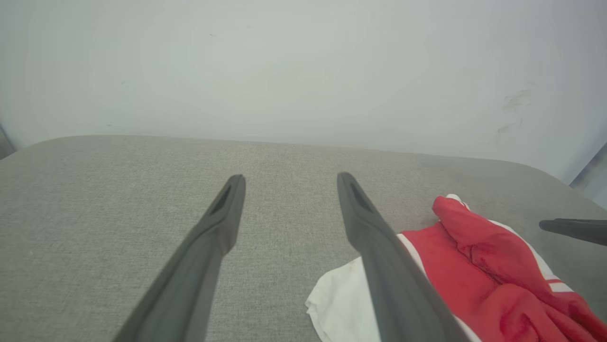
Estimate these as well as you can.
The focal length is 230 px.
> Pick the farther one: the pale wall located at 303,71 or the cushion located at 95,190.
Ranking the pale wall located at 303,71 and the cushion located at 95,190 by depth, the farther comes out as the pale wall.
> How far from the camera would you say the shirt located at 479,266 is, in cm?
In camera coordinates, the shirt located at 479,266 has a depth of 23.5 cm.
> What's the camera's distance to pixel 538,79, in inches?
Pixel 538,79 sits 24.9 in from the camera.
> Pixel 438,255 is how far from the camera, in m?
The range from the camera to pixel 438,255 is 0.246 m.
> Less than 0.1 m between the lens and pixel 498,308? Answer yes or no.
No
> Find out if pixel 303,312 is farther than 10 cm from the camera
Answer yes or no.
Yes
